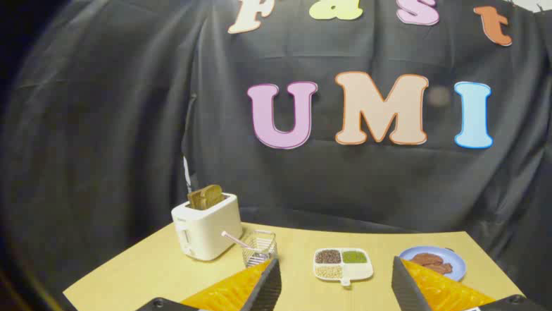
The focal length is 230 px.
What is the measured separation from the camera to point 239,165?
992 millimetres

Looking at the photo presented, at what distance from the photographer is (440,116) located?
69.6cm

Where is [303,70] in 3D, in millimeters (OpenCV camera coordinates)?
(90, -388, 858)

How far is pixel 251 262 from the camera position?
535 mm

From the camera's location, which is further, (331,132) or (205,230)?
(331,132)

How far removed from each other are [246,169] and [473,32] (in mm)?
1251

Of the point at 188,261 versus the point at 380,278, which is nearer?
the point at 380,278

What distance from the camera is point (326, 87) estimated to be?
0.834 metres

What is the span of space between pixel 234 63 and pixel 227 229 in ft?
2.545

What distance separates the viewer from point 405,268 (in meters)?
0.100

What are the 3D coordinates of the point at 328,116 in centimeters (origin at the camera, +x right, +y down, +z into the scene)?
(19.1, -17.2, 84.3)

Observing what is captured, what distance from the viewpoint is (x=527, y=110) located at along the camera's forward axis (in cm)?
50.9

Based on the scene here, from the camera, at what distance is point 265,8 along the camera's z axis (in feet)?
2.930

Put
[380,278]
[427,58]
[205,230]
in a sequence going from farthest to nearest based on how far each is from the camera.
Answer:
[427,58], [205,230], [380,278]

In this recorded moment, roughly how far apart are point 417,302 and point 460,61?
1022 mm

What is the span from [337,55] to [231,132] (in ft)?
1.840

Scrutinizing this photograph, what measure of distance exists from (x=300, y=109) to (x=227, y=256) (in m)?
0.643

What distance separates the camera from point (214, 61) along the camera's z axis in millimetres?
981

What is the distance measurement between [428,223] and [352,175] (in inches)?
15.15

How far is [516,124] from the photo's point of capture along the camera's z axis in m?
0.542

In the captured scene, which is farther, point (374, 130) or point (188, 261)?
point (374, 130)

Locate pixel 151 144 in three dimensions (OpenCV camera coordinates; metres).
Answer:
(-0.587, -0.069, 0.949)

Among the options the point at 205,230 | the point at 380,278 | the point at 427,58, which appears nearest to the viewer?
the point at 380,278
